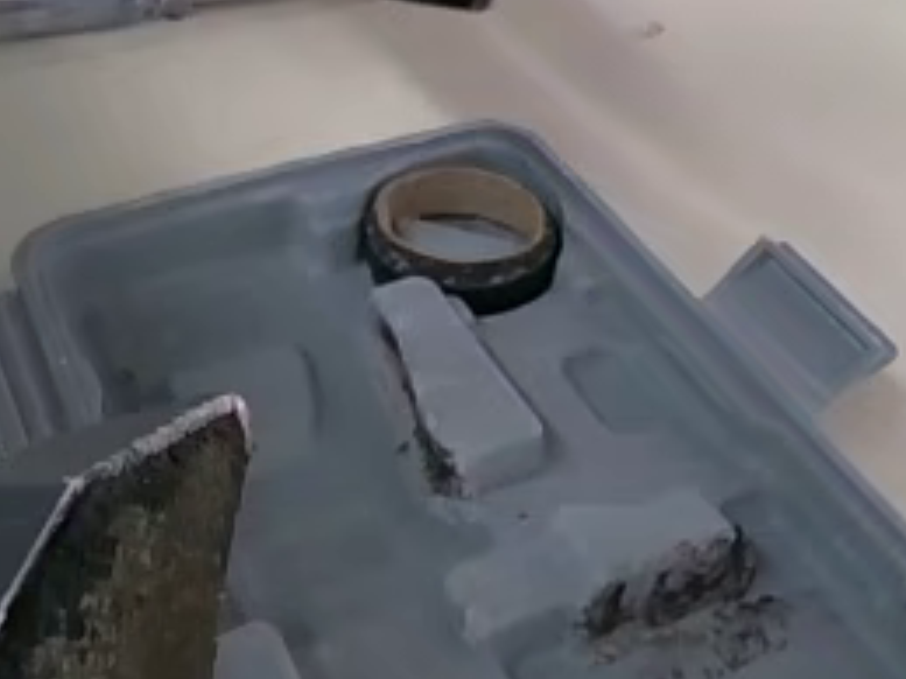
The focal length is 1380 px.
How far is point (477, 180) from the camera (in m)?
0.31
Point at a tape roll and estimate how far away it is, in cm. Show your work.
Position in the image: (473, 197)
Endpoints: (370, 205), (553, 264)
Size in the image = sqrt((553 - 370)**2 + (264 - 205)**2) = 192 px
Actual size ~ 4.2 cm
Distance = focal length * actual size / size in the image = 1380 * 4.2 / 192 = 30.2 cm
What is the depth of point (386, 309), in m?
0.28
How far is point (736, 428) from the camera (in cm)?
26.5
